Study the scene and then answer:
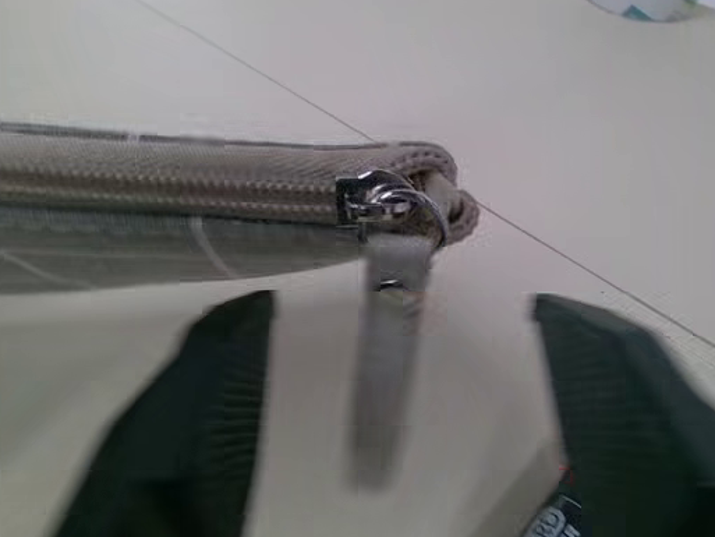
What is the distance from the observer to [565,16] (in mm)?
465

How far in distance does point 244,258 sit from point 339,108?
26.4 cm

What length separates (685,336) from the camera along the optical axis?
223 millimetres

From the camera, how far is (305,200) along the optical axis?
90mm

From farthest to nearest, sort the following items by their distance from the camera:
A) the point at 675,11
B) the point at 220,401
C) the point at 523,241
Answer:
the point at 675,11, the point at 523,241, the point at 220,401

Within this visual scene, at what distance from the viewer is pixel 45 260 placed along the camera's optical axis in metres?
0.105

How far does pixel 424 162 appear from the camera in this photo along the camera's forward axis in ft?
0.321

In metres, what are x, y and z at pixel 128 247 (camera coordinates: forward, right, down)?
(0.097, -0.040, -0.004)

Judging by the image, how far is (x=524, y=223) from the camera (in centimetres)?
27.1

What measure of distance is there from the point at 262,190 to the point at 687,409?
6.7cm

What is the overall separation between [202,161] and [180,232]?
1.3 centimetres

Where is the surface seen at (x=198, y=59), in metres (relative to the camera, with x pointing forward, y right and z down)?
(0.386, -0.112, -0.148)

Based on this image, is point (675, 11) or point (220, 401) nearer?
point (220, 401)

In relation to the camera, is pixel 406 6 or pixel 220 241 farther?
pixel 406 6

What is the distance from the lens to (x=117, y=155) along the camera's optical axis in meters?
0.090

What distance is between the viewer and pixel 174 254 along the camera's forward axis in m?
0.097

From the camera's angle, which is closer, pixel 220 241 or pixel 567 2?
pixel 220 241

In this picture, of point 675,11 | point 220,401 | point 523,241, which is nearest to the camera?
point 220,401

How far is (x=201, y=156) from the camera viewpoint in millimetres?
91

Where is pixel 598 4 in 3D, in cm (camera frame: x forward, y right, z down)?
(47.2, 20.7, -22.7)

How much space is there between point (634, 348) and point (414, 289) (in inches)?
1.36
